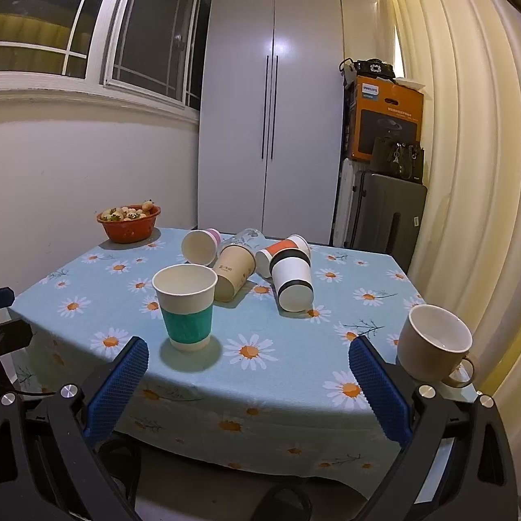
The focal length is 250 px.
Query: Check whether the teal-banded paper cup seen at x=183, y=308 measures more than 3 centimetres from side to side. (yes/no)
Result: Yes
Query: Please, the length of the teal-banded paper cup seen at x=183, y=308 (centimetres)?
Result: 10.5
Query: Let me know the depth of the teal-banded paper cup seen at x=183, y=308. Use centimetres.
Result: 25.4
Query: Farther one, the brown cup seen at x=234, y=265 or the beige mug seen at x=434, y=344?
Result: brown cup
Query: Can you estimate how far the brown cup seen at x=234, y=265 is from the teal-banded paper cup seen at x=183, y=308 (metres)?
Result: 0.156
